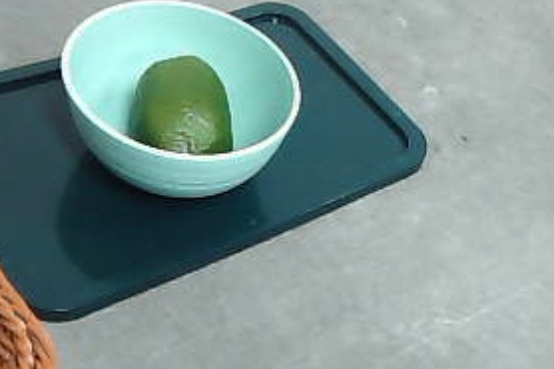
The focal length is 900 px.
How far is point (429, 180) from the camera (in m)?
0.54
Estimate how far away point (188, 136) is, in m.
0.46
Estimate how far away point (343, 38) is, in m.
0.60
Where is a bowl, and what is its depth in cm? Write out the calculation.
Position in the image: (110, 50)
Edge pixels: (66, 42), (278, 148)
Apparent span = sqrt((278 - 66)**2 + (148 - 42)**2) = 237 px
Physical span ~ 11.5 cm
Distance = focal length * physical span / apparent span = 900 * 11.5 / 237 = 43.7 cm
